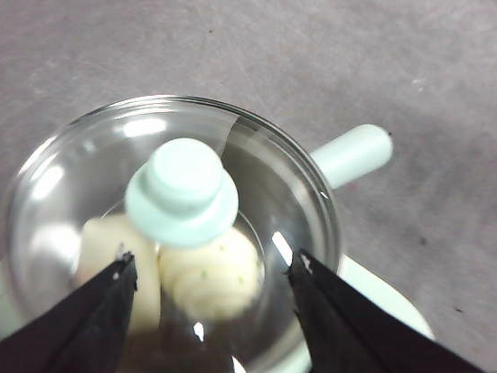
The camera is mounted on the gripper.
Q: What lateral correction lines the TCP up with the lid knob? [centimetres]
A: 1.4 centimetres left
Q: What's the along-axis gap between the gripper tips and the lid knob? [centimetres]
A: 3.8 centimetres
